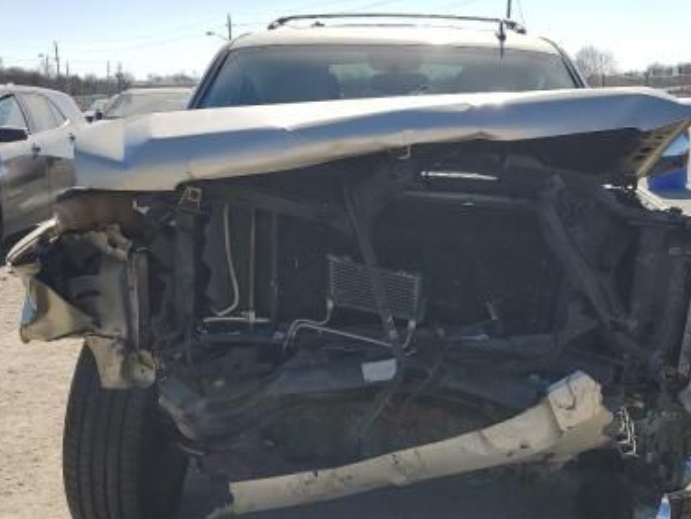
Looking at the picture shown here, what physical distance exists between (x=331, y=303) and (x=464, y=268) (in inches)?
20.3

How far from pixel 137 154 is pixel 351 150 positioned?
22.4 inches

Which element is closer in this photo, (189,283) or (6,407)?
(189,283)

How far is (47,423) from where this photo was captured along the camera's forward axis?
441 cm

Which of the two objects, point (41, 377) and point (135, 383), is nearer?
point (135, 383)

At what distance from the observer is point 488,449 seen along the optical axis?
241cm

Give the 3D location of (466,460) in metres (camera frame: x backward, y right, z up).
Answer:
(-2.45, 0.34, -0.56)

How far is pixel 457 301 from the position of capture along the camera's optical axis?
2971 mm

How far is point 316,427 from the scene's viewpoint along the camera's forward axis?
255 centimetres

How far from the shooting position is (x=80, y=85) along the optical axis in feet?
199

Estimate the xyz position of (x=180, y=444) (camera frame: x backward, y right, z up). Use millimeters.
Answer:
(-2756, -515, -577)

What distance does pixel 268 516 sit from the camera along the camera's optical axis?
3485 mm

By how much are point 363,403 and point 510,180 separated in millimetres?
903

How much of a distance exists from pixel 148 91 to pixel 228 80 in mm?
12447

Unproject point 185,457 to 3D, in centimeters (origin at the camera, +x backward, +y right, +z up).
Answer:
(-349, -63, -78)

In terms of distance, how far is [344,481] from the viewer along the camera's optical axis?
250cm

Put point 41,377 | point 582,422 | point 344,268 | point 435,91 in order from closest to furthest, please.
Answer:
point 582,422 < point 344,268 < point 435,91 < point 41,377

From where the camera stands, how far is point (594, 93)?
2.59 metres

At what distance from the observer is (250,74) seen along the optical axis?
4.28 metres

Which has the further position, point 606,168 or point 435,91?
point 435,91

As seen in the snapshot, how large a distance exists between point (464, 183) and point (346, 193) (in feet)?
1.42

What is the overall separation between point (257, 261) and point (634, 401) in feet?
4.09

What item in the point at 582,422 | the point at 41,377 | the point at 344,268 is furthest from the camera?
the point at 41,377
